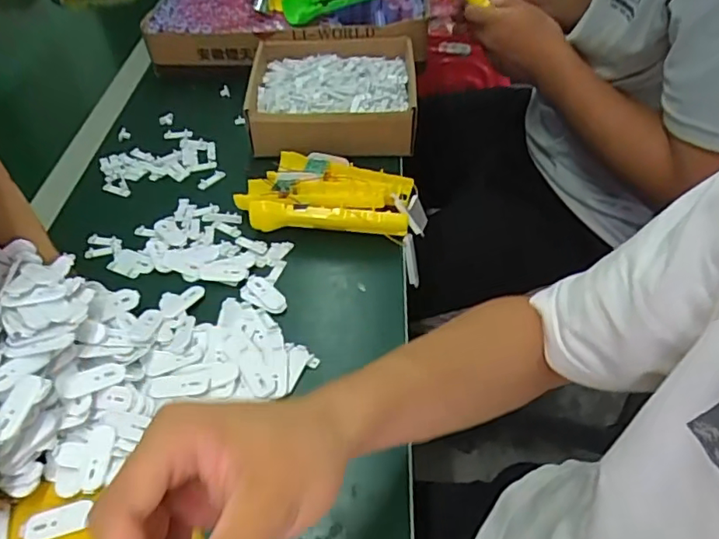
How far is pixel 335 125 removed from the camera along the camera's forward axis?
631 millimetres

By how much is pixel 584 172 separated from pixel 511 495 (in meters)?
0.386

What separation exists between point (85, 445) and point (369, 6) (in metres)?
0.671

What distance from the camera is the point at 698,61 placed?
0.476 m

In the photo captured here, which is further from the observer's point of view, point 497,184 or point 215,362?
point 497,184

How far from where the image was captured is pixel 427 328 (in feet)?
2.497

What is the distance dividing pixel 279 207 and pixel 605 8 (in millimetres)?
401

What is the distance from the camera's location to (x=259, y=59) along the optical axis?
0.715 meters

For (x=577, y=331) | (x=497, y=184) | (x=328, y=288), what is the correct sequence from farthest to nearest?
1. (x=497, y=184)
2. (x=328, y=288)
3. (x=577, y=331)

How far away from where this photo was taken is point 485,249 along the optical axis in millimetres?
861

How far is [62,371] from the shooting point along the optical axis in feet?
1.365

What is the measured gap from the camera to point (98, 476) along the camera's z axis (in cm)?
39.0

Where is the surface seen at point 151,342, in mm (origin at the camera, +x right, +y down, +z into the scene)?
(-179, 63, 471)

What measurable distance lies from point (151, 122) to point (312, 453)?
581mm

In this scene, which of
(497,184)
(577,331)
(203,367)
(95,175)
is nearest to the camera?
(577,331)

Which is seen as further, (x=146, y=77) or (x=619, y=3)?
(x=146, y=77)

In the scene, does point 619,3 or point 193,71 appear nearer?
point 619,3

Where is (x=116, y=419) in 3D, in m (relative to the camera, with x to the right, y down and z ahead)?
(-0.186, 0.114, 0.415)

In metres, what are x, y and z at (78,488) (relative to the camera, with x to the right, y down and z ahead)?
(-0.198, 0.154, 0.382)

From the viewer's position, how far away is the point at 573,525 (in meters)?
0.454

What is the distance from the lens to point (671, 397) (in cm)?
31.6

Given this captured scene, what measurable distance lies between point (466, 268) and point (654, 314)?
0.533m

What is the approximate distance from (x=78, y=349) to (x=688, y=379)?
41.9 cm
